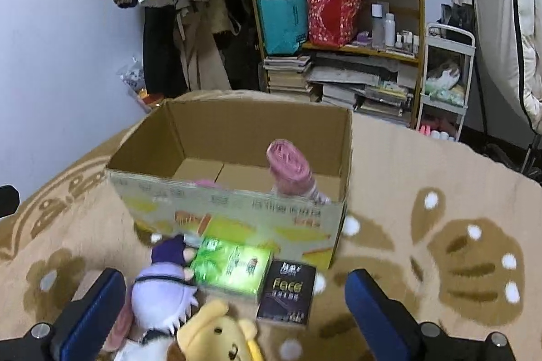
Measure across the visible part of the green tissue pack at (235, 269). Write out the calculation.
Actual span ≈ 7.2 cm
Endpoints: (193, 259), (263, 276)
Apparent span = √((263 − 193)² + (276 − 259)²) = 72 px
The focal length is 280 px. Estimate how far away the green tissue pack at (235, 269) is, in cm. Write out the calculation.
Depth = focal length × actual span / apparent span = 280 × 7.2 / 72 = 28.0 cm
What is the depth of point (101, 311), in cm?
8.1
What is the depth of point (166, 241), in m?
0.290
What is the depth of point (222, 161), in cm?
41.4
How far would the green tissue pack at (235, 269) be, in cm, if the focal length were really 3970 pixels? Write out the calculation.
Depth = focal length × actual span / apparent span = 3970 × 7.2 / 72 = 397.0 cm
